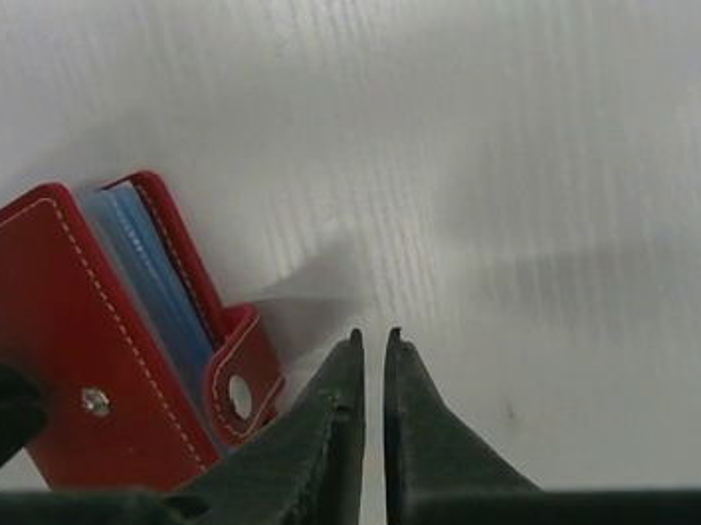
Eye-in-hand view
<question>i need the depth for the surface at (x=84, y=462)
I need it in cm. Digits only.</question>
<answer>20.8</answer>
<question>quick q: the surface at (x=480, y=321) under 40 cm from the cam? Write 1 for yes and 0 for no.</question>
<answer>1</answer>
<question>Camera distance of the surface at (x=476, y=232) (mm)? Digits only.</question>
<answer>183</answer>
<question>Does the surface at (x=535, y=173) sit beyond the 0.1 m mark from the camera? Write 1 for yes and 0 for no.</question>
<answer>1</answer>
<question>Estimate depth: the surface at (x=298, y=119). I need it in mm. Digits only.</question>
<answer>187</answer>
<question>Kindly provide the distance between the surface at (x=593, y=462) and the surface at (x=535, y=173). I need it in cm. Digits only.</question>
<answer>7.6</answer>
